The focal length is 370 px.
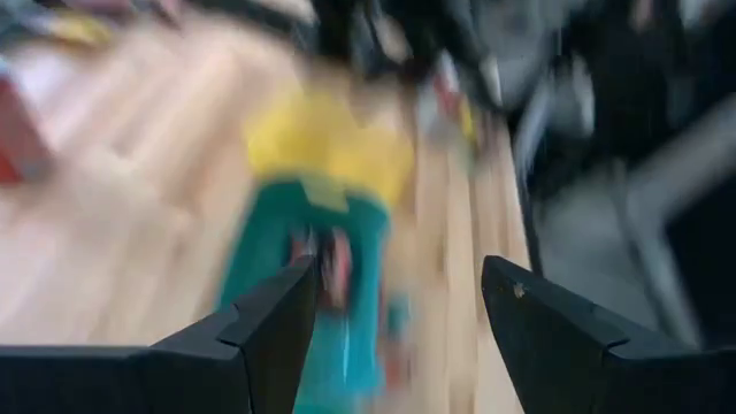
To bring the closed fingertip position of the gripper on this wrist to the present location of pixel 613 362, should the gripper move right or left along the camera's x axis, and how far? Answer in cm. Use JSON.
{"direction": "right", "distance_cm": 2.8}

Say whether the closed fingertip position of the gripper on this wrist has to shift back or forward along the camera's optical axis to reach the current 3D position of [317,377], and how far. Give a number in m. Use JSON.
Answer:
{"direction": "forward", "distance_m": 0.244}

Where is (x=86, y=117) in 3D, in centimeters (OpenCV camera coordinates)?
(-32.8, -10.7, 42.6)

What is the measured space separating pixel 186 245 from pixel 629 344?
0.401m

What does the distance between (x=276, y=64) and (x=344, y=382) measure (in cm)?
48.0

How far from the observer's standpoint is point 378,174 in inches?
20.85

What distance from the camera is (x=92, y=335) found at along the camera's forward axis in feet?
1.034

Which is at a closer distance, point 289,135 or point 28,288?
point 28,288

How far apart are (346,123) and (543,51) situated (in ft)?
1.237

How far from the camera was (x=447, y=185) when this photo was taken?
0.573m

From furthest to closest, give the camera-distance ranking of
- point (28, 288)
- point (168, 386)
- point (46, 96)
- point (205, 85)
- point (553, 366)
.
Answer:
point (205, 85) > point (46, 96) > point (28, 288) > point (553, 366) > point (168, 386)

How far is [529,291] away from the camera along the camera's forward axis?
0.264ft

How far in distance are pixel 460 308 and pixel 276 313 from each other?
0.420 m

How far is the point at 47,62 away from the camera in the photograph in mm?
449

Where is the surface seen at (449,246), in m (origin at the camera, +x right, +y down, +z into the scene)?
(0.107, 0.049, 0.505)

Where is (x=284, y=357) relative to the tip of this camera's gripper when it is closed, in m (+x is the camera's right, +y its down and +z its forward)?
(-0.028, 0.011, -0.034)

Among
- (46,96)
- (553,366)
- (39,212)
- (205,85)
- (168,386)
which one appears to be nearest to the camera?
(168,386)

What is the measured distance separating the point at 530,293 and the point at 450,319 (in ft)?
1.264

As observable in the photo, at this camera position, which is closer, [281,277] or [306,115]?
[281,277]

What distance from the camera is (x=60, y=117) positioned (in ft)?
1.361

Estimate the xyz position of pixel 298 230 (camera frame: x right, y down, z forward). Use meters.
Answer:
(-0.082, 0.023, 0.428)

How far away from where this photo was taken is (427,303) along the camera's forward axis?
445mm

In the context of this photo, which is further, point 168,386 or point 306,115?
point 306,115

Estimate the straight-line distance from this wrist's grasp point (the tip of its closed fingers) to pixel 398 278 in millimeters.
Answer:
348

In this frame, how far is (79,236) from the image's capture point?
1.165 ft

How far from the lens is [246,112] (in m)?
0.517

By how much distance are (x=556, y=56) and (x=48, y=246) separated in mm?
735
